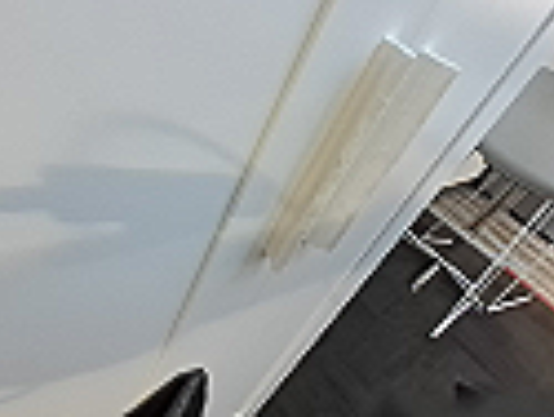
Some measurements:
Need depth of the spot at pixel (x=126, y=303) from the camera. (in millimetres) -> It's about 289 millimetres away.
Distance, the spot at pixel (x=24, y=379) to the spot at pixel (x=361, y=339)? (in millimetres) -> Just about 1524 millimetres.
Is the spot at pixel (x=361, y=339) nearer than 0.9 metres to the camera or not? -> no
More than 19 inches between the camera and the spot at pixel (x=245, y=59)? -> no
